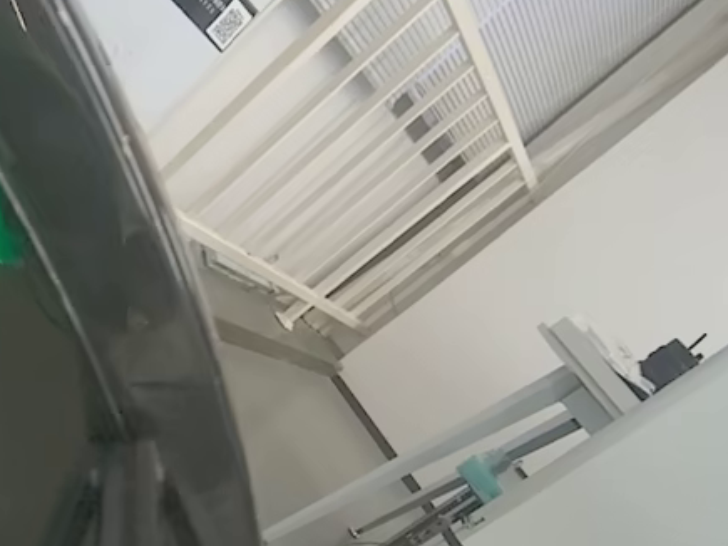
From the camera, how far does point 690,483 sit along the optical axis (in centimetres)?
151.1

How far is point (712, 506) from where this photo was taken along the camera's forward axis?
149.2cm

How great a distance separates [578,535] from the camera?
154.4 centimetres

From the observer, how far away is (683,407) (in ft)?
5.04
